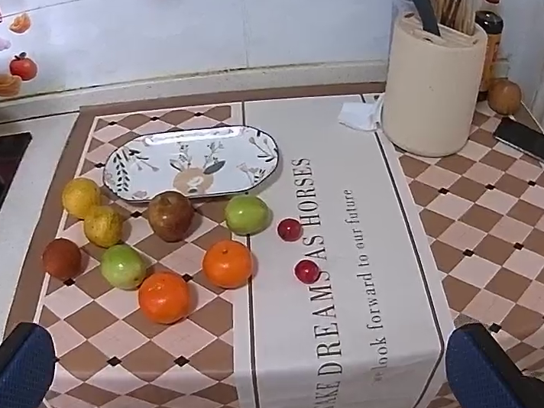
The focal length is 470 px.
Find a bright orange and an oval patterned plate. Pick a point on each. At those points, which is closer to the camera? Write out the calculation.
Bright orange: pixel (161, 294), depth ≈ 55.2 cm
Oval patterned plate: pixel (208, 160), depth ≈ 77.1 cm
Comparison: 55.2 < 77.1
Answer: bright orange
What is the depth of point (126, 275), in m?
0.586
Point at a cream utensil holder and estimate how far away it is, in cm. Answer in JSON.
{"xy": [433, 73], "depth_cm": 64.6}
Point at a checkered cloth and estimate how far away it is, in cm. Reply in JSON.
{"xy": [510, 250], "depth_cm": 60.0}
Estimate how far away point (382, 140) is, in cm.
78.5
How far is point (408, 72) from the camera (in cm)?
67.6
